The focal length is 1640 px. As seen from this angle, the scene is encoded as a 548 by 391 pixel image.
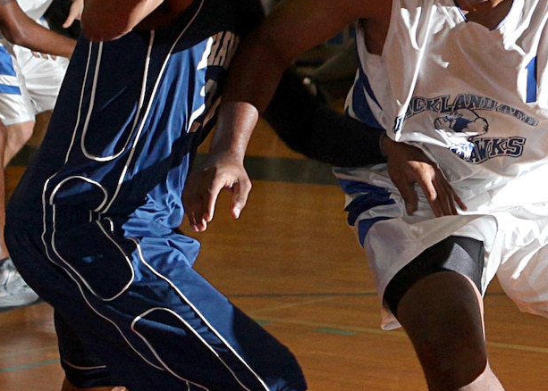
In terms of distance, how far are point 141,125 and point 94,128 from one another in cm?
9

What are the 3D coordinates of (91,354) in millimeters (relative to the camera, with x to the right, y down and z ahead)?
(-347, 303, 3115)

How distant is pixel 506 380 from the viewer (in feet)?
15.5

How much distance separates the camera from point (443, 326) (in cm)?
289

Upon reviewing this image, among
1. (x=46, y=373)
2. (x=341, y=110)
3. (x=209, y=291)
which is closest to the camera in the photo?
(x=209, y=291)

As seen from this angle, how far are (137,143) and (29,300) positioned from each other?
3327 millimetres

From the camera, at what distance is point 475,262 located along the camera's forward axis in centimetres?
309

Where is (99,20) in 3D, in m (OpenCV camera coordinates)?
(-0.29, -0.29, 2.76)

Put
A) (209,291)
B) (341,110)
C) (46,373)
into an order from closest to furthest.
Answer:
(209,291) → (46,373) → (341,110)

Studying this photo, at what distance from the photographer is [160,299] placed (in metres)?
2.84

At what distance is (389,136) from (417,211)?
0.55ft

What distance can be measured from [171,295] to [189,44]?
444mm

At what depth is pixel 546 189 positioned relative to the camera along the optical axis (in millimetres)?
3261

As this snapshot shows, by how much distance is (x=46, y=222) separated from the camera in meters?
2.93

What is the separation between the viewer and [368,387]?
4706mm

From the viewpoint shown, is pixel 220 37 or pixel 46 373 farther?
pixel 46 373

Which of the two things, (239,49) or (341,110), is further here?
(341,110)

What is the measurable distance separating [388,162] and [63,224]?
658 mm

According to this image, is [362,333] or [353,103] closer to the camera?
[353,103]

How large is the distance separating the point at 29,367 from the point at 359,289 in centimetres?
153

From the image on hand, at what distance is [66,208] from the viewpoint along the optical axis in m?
2.93

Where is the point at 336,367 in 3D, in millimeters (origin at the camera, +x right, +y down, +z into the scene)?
(191, 525, 4979)

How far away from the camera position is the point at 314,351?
5204 millimetres
